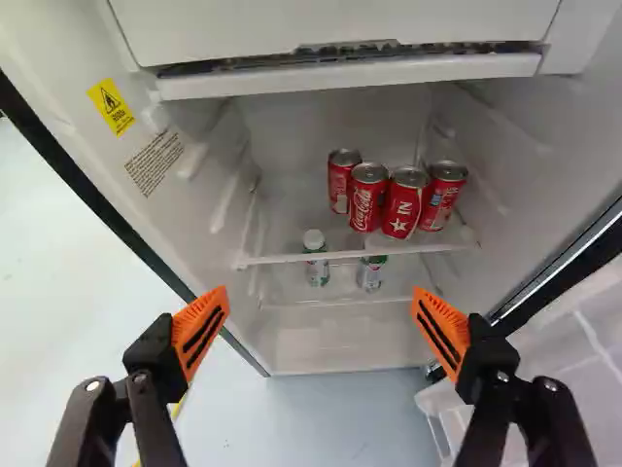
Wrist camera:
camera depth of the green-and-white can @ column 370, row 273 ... 18.5 inches
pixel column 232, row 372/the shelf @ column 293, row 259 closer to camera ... The shelf @ column 293, row 259
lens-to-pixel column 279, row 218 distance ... 24.3 inches
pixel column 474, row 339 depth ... 4.6 inches
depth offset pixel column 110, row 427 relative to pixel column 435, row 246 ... -10.9 inches
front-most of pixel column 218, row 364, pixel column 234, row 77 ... Pixel column 234, row 77
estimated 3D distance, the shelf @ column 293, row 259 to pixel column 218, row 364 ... 17.8 inches
